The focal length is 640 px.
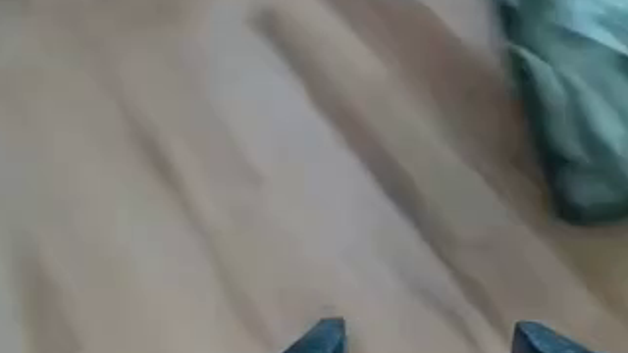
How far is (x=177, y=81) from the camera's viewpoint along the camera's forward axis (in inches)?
16.86

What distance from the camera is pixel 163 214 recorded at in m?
0.384

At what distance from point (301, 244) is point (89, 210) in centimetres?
14.6

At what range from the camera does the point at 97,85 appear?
17.87 inches

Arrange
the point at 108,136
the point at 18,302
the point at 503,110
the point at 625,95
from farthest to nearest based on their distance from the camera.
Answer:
the point at 108,136 → the point at 18,302 → the point at 503,110 → the point at 625,95

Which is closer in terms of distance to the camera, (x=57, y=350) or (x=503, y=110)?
(x=503, y=110)

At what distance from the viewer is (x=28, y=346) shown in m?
0.377

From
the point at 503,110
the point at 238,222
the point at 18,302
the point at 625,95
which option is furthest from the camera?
the point at 18,302

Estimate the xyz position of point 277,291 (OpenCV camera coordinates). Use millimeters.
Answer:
(-18, 60, 334)

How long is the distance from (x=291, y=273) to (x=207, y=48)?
0.572ft

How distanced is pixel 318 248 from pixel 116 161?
0.509 feet

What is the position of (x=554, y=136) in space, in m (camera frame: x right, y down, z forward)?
(0.104, -0.017, 0.271)

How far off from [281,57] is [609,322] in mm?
245

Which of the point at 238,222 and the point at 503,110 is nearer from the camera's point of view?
the point at 503,110

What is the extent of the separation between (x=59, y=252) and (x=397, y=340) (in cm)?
22.0

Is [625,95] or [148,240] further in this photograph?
[148,240]

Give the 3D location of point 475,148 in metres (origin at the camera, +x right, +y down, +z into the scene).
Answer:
(0.085, -0.015, 0.329)

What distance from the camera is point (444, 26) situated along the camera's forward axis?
0.371 meters

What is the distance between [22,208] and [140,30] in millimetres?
143

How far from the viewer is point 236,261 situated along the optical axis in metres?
0.351

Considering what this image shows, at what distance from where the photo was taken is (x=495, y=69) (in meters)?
0.346

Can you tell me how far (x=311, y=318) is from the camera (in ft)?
1.050

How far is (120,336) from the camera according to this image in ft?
1.170
